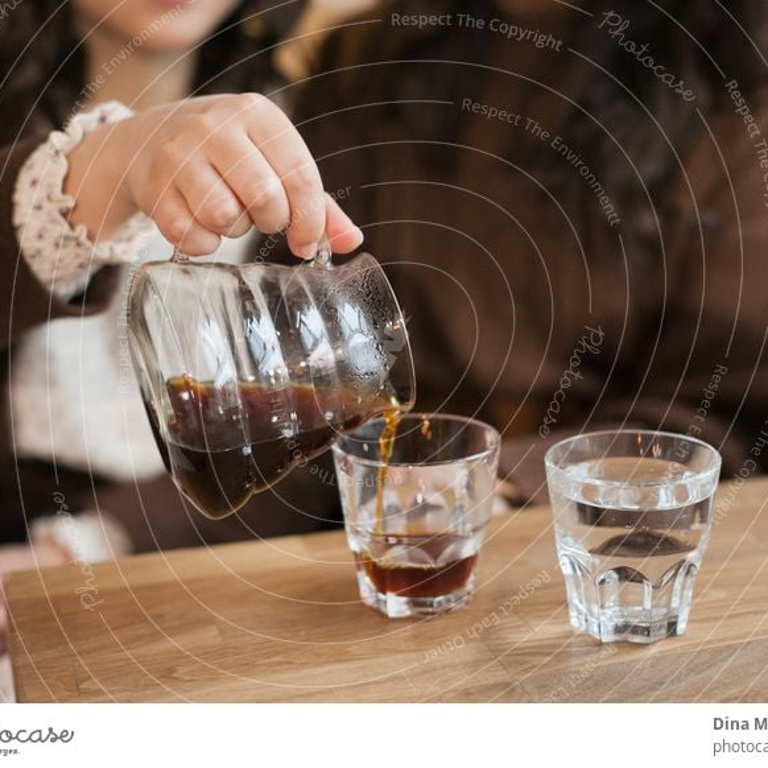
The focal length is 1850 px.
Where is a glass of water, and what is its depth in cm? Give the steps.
Location: (631, 528)
Edges: (628, 641), (634, 430)
Size in pixels = √((634 − 628)² + (641 − 430)²) = 211 px
Real size ≈ 9.3 cm
Distance = focal length × real size ÷ size in pixels = 1850 × 9.3 ÷ 211 = 81.5 cm
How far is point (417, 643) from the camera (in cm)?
81.7
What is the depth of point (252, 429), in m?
0.81
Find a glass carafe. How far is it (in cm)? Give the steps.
Location: (263, 367)
Edges: (144, 401), (403, 322)
Size in pixels = √((403 − 144)² + (401 − 322)²) = 271 px
Real size ≈ 11.8 cm
Distance = focal length × real size ÷ size in pixels = 1850 × 11.8 ÷ 271 = 80.6 cm
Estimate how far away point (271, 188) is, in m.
0.81
